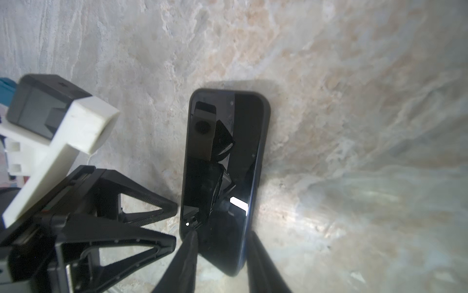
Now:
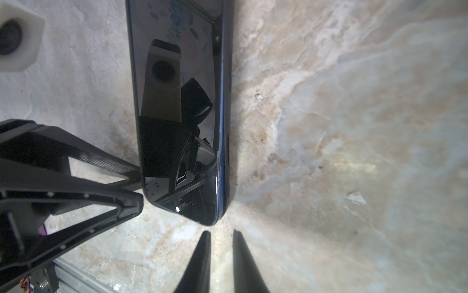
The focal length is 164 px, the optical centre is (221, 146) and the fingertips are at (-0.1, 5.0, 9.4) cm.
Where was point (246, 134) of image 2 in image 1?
[271, 209]
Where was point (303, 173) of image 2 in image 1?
[315, 248]
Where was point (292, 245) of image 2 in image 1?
out of view
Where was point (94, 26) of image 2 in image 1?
[159, 109]
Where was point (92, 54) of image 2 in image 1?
[155, 126]
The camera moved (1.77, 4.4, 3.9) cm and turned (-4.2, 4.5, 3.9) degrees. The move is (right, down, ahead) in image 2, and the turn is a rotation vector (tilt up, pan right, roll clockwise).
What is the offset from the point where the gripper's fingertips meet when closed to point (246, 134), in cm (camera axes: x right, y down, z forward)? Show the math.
Same point in image 1: (271, 209)
Lens distortion: small, but non-square pixels can throw off triangulation
Estimated depth ~ 10.4 cm
Right of the camera = (x - centre x) * depth / focal length = (246 - 221) * 10.4 / 164 = 1.6 cm
Down from the camera = (y - centre y) * depth / focal length = (134 - 146) * 10.4 / 164 = -0.8 cm
Offset = (right, down, depth) - fingertips = (1.6, -0.8, 10.4) - (-0.1, 5.0, 9.4) = (1.7, -5.8, 1.0) cm
Is that point where the fingertips would close? no
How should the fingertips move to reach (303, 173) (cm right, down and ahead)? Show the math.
Same point in image 1: (315, 248)
Lens distortion: small, but non-square pixels can throw off triangulation
Estimated depth ~ 9.7 cm
Right of the camera = (x - centre x) * depth / focal length = (303 - 221) * 9.7 / 164 = 4.8 cm
Down from the camera = (y - centre y) * depth / focal length = (173 - 146) * 9.7 / 164 = 1.6 cm
Offset = (right, down, depth) - fingertips = (4.8, 1.6, 9.7) - (-0.1, 5.0, 9.4) = (4.9, -3.4, 0.3) cm
Is that point where the fingertips would close? no
